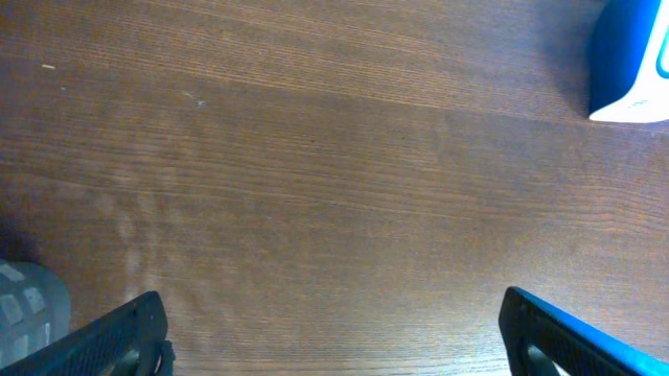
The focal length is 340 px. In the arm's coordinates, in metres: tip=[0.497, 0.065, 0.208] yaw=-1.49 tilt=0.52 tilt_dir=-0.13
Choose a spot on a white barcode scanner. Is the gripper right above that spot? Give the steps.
White barcode scanner: at (628, 47)
Where the gripper would land: (306, 237)
Gap right in the picture ≈ 0.282 m
Gap up in the picture ≈ 0.172 m
Picture right, in the arm's axes = (cos(yaw), sin(yaw)) = (cos(-1.49), sin(-1.49)) = (0.081, -0.997)
Picture up, in the arm's axes = (-sin(yaw), cos(yaw)) = (0.997, 0.081)
Move = gap right × picture right + gap up × picture up = 0.282 × (0.081, -0.997) + 0.172 × (0.997, 0.081) = (0.194, -0.267) m
Goal = tip + move = (0.497, 0.065) + (0.194, -0.267) = (0.691, -0.202) m
Length of the move = √(0.194² + (-0.267)²) = 0.330 m
Lined up (within 0.02 m)? 0.330 ≥ 0.02, so no
